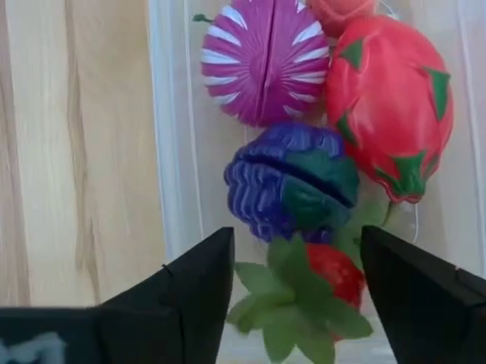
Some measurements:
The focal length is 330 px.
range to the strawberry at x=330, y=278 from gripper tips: 0.7 inches
